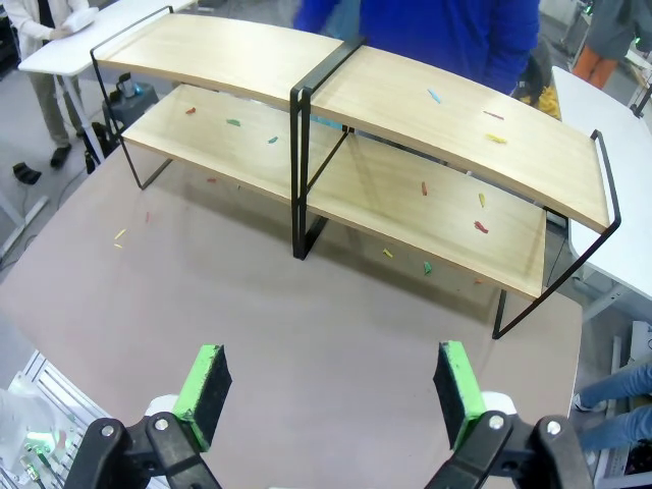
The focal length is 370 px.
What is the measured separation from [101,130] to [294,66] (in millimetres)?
1849

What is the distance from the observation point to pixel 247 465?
49.3 cm

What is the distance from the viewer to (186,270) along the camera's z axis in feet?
2.18

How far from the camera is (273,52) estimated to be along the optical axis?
19.02 inches

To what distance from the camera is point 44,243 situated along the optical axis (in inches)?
26.34

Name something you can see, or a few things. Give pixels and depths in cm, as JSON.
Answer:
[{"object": "shelves", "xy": [428, 113], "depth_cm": 42.0}]

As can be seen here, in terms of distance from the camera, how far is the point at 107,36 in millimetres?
1228

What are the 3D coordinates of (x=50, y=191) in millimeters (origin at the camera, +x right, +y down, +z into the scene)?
(-1758, -390, 1864)

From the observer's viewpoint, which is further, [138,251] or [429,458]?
[138,251]

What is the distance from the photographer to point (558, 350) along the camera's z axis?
2.030 ft

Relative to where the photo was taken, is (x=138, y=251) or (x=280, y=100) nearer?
(x=280, y=100)

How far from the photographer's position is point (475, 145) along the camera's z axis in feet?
1.29

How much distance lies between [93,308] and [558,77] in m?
1.84

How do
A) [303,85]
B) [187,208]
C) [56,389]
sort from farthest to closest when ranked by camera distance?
1. [187,208]
2. [56,389]
3. [303,85]

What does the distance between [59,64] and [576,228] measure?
191.2 cm

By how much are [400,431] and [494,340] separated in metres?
0.25

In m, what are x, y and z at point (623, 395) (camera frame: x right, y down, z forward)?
(1.142, 0.551, 1.000)

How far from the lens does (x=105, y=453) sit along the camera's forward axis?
0.07m
